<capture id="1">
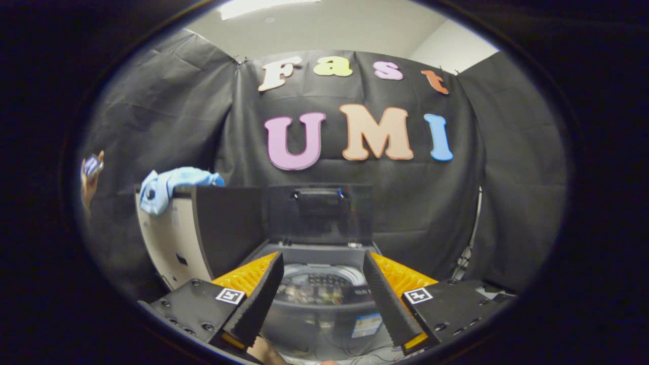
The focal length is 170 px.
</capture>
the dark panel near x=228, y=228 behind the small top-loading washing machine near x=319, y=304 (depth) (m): 0.090
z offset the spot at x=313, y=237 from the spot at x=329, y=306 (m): 0.285
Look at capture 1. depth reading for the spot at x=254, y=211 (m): 0.472
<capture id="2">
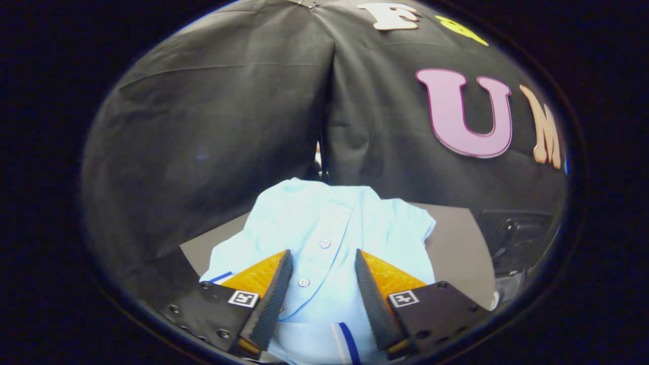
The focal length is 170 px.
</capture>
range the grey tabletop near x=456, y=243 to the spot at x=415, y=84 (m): 0.438
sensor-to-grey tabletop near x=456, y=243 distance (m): 0.157
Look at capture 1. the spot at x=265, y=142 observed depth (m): 0.724
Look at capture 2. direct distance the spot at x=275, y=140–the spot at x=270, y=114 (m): 0.065
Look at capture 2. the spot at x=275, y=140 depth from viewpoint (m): 0.323
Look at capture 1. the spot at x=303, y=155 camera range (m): 0.704
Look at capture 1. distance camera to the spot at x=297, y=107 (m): 0.699
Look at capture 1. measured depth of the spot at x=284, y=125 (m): 0.708
